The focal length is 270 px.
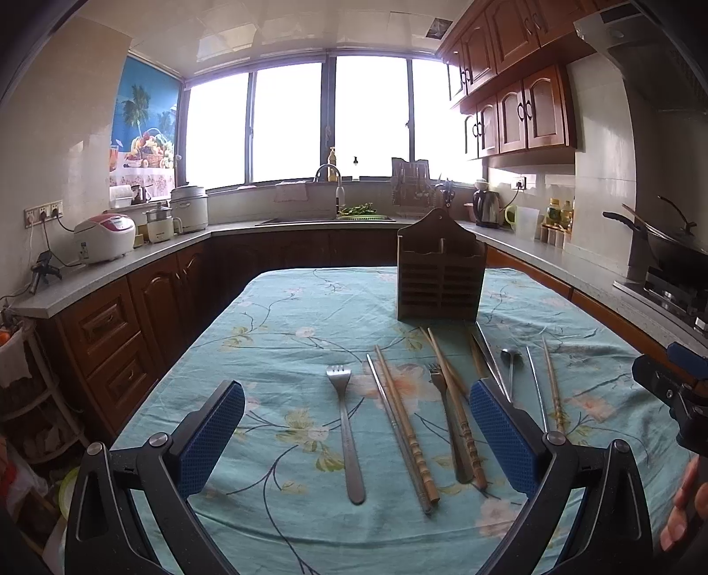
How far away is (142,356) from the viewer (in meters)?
0.905

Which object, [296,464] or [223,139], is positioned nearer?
[296,464]

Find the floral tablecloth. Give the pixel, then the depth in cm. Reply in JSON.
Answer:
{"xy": [283, 318], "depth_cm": 49.4}

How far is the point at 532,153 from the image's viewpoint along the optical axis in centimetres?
116.6

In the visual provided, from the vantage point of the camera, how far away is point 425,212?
1.924 metres

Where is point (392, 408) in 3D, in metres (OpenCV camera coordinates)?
(0.039, 0.118, 0.289)

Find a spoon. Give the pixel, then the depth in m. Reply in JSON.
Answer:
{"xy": [510, 358], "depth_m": 0.362}

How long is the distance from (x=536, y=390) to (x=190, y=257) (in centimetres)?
158.1

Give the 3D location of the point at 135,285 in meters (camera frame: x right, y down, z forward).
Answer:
(-0.926, -0.071, 0.869)

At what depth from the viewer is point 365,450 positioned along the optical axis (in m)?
0.235

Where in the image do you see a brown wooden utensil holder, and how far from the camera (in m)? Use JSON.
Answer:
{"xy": [437, 274], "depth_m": 0.464}

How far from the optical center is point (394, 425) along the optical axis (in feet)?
0.873

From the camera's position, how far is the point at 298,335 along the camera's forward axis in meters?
0.440

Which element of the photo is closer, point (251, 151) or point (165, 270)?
point (165, 270)

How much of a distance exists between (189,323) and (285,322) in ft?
3.851

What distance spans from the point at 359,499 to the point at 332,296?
45.1cm

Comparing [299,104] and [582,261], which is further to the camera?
[299,104]

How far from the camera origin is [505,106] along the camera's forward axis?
3.921ft

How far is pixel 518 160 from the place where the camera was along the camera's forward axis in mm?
1481

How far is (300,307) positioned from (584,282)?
2.458 ft
